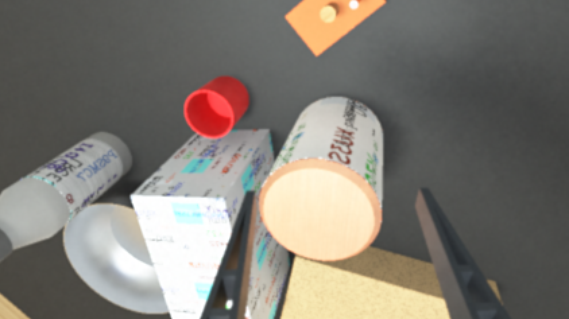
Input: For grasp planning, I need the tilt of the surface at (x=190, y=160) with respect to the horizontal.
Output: 90°
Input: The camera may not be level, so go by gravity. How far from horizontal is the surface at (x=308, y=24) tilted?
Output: 0°
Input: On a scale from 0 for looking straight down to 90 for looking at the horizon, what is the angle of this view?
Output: 33°
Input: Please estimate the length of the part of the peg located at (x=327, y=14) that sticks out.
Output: 24 mm
